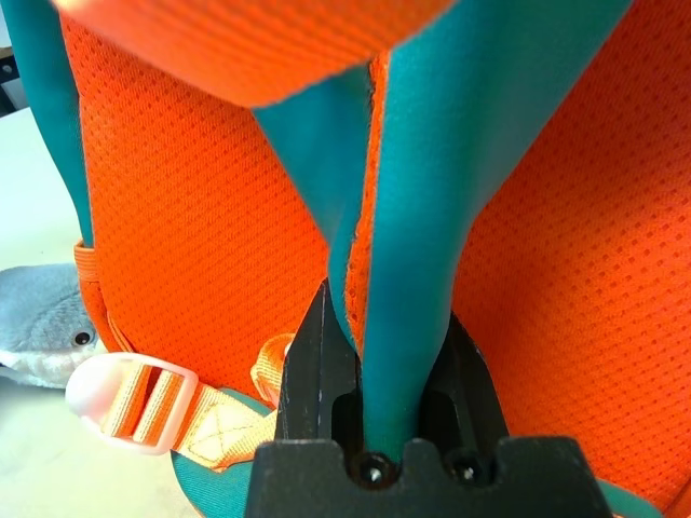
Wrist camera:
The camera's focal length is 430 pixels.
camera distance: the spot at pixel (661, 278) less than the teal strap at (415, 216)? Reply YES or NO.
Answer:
NO
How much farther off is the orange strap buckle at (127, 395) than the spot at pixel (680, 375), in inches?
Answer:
1.4 inches
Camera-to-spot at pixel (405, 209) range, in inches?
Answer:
2.4 inches
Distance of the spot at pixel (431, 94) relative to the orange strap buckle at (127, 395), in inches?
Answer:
5.7 inches
